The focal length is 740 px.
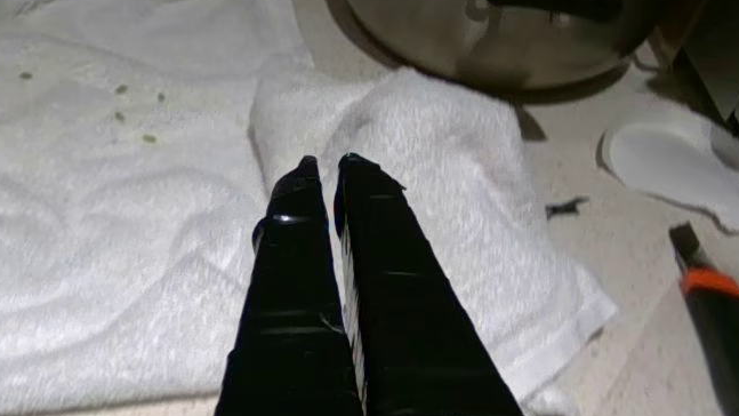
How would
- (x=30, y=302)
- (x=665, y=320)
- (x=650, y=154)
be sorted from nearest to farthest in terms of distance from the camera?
1. (x=30, y=302)
2. (x=665, y=320)
3. (x=650, y=154)

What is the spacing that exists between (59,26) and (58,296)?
0.228 m

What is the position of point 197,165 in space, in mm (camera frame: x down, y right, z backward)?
(-24, -100, -420)

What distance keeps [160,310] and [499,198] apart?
0.172 meters

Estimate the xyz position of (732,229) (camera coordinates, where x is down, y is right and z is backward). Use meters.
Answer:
(0.013, 0.219, -0.476)

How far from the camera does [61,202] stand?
38.3 centimetres

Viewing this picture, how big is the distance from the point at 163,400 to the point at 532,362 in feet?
0.555

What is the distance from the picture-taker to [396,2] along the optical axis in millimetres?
495

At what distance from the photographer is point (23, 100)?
1.405ft

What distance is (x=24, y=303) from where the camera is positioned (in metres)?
0.338

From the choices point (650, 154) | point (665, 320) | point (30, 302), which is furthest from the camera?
point (650, 154)

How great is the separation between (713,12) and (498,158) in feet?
0.840

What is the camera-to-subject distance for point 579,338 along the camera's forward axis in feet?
1.188

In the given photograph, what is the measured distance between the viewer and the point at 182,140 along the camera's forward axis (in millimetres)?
430

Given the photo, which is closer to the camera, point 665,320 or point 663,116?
point 665,320

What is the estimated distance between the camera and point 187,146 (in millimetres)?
428

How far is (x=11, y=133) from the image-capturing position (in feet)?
1.337

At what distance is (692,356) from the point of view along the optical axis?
1.347 feet

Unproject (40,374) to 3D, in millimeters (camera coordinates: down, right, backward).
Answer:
(74, -145, -309)

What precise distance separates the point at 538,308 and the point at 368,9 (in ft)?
0.855

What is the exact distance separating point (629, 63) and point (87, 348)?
454mm

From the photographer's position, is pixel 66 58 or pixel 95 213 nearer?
pixel 95 213
